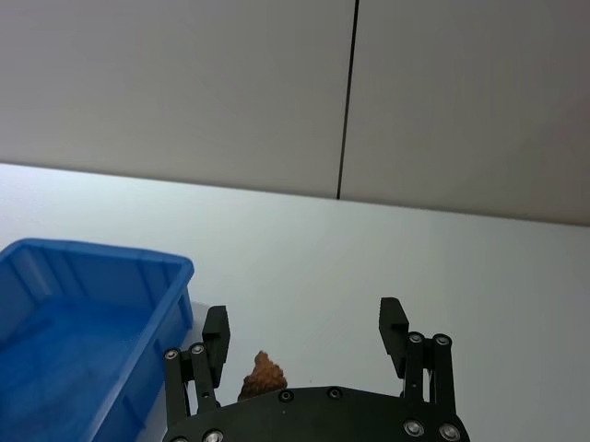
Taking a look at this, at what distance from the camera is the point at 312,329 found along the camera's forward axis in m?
0.353

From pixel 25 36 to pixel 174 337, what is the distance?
1.528 ft

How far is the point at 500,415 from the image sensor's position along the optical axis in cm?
28.6

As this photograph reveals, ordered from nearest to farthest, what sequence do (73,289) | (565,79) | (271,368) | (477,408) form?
(271,368) → (477,408) → (73,289) → (565,79)

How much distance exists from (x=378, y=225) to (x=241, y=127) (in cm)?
23.1

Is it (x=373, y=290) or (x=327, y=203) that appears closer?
(x=373, y=290)

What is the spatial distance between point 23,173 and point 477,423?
69.3cm

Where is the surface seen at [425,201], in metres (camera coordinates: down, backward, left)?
(-0.029, -0.523, -0.190)

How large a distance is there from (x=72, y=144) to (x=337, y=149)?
0.419 m

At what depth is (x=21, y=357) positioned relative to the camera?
12.55 inches

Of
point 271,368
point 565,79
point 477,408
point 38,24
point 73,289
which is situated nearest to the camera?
point 271,368

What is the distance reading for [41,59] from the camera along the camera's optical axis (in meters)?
0.498

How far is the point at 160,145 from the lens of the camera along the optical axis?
0.548 m

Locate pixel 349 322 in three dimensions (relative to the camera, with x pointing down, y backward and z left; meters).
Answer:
(0.101, -0.360, -0.056)

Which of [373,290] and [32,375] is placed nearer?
[32,375]

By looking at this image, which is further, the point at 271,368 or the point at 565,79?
the point at 565,79

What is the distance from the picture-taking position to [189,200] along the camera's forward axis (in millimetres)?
528

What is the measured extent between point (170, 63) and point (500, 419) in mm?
523

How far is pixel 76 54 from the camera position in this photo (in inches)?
19.15

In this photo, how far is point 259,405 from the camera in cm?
10.9

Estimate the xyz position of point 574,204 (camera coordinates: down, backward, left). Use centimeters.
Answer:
(-2.2, -48.3, -37.8)

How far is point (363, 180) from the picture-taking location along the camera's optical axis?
0.521 meters

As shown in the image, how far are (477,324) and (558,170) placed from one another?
0.251m
